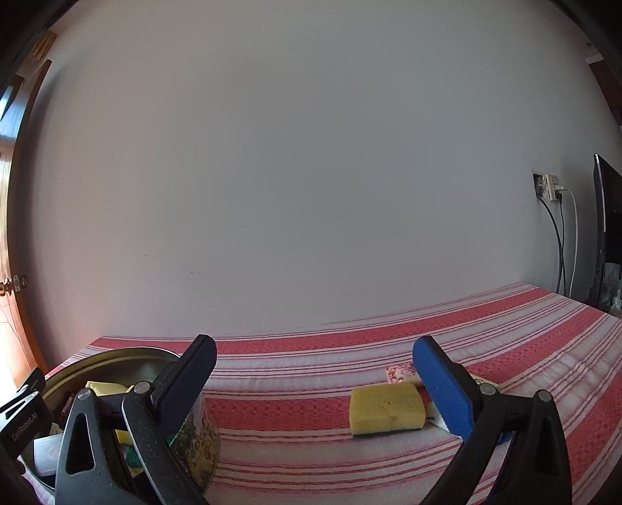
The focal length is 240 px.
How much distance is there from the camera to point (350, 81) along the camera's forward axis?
0.379 meters

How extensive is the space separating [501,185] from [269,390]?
645mm

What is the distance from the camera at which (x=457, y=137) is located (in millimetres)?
407

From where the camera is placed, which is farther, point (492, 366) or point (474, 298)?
point (474, 298)

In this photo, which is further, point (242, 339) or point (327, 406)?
point (242, 339)

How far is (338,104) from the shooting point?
15.33 inches

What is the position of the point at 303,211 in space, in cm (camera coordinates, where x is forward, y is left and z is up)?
(42.8, 1.6, 10.0)

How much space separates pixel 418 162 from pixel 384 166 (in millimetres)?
76

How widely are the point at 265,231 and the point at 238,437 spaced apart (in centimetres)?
34.1

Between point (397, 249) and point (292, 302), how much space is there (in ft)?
0.746

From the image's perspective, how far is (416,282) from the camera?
18.13 inches

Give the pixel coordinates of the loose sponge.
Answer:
(384, 408)

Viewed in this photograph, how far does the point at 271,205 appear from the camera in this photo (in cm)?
42.4

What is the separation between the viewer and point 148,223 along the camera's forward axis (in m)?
0.420

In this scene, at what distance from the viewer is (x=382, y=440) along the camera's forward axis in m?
0.162

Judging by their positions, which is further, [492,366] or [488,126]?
[488,126]

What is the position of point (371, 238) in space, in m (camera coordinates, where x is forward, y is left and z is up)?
(0.440, -0.110, 0.054)

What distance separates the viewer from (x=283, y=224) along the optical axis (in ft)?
1.414
